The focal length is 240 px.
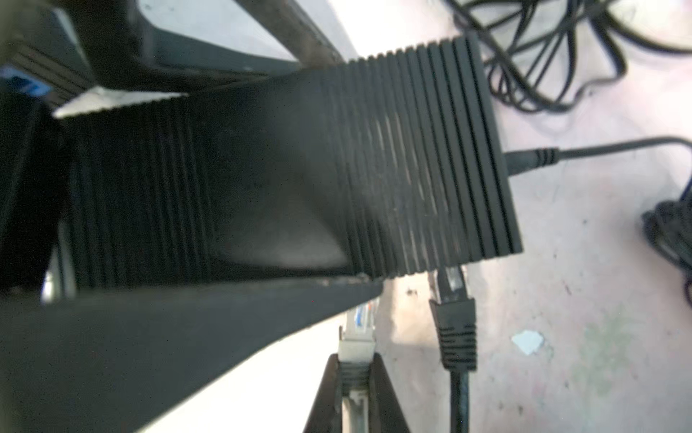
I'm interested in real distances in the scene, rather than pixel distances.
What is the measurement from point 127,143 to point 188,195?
0.085ft

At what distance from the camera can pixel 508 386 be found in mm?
98

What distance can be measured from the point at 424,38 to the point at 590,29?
7.0cm

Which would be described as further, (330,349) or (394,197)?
(330,349)

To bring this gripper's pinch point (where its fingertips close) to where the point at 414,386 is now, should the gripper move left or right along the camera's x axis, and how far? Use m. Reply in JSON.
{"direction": "right", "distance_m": 0.026}

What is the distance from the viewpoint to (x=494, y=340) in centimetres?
9.9

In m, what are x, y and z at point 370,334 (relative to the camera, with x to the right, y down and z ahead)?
(0.007, 0.037, 0.089)

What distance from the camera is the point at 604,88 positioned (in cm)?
10.3

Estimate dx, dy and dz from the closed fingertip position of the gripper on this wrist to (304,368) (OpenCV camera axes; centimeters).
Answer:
(-1.8, 0.3, 0.4)

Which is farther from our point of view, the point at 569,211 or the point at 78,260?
the point at 569,211

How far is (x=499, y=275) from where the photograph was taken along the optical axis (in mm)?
100

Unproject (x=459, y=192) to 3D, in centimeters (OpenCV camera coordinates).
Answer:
(3.1, -0.9, 7.1)

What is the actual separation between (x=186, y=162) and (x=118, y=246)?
3.1 cm

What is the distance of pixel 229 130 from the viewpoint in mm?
75

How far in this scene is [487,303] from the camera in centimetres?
9.9

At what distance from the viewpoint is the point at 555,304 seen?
3.91 inches

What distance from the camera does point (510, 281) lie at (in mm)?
100

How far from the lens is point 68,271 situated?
74mm

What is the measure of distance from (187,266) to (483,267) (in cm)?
10.7

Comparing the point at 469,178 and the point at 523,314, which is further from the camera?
the point at 523,314

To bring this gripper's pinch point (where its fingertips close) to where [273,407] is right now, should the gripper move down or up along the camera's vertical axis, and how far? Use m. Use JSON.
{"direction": "down", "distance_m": 0.017}

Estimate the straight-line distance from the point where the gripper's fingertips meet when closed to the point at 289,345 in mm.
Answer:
25

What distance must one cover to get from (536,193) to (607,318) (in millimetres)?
55

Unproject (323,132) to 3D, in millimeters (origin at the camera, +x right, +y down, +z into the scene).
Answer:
(-8, -27, 74)

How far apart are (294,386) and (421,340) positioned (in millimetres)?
54
